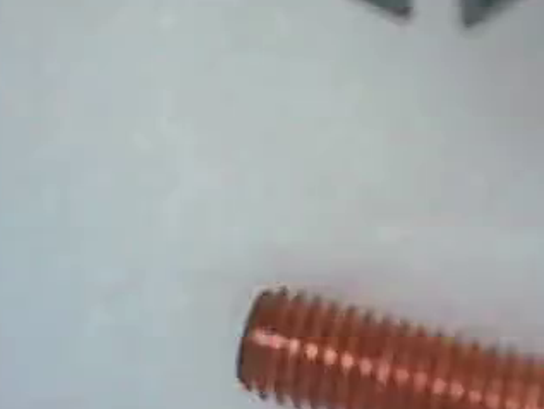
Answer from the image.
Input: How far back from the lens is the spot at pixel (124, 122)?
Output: 160 millimeters
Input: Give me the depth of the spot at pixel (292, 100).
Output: 167 millimeters
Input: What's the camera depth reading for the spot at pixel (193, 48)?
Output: 164 millimeters
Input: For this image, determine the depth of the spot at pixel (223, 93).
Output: 164 millimeters
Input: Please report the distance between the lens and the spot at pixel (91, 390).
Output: 156 millimeters
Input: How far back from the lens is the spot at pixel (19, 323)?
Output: 154 millimeters
